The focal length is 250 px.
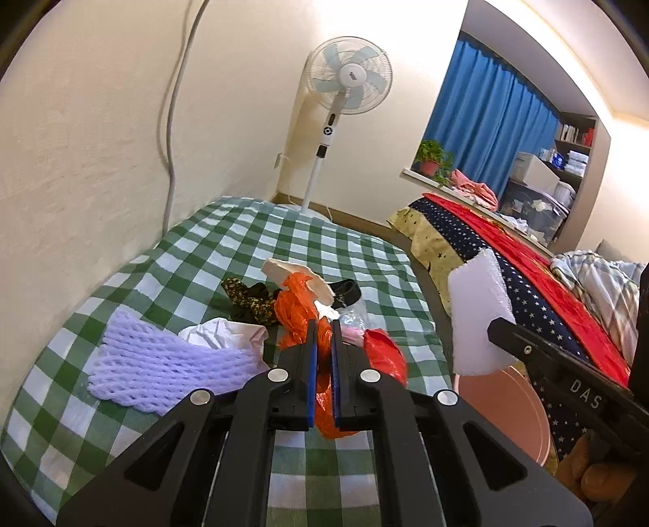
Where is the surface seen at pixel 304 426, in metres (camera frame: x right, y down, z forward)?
(-0.006, 0.048, 0.064)

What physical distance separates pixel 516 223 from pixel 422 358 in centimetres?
223.4

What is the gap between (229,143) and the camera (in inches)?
20.42

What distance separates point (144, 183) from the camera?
0.865 feet

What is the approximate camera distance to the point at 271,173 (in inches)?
48.19

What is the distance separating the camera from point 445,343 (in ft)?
2.088

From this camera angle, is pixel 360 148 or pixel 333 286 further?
pixel 360 148

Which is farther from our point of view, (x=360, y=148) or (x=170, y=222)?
(x=360, y=148)

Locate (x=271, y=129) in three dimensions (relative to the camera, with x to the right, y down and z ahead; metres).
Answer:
(-0.208, -0.525, 0.857)

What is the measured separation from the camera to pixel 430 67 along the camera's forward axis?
1.130 m

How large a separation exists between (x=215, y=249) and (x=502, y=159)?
2.745m

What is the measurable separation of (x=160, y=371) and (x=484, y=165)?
8.981 ft

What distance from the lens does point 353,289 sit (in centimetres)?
31.4

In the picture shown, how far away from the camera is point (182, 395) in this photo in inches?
6.10

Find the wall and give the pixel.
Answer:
[101, 142]

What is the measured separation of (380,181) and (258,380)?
1.639m

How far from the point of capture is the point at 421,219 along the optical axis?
100.6 cm

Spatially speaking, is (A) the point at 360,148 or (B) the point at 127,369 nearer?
(B) the point at 127,369
